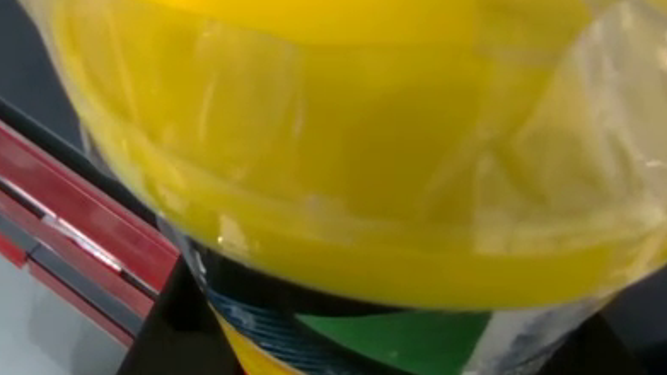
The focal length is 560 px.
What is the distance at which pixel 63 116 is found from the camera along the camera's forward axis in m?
0.304

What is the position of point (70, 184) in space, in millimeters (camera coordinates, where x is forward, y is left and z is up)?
(293, 139, 1)

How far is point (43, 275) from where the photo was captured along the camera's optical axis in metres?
1.075

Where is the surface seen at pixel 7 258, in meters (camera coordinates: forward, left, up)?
(1.099, 0.652, -0.142)

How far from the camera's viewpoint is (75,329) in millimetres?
1079

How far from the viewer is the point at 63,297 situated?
3.498 feet

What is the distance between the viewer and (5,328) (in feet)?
3.551

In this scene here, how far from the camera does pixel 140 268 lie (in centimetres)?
29.1

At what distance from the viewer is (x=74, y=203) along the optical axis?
0.297m

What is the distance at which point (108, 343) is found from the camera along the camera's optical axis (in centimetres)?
106.9

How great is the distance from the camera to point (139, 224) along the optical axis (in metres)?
0.278

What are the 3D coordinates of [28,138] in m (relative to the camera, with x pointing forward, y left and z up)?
(0.298, 0.165, 0.026)
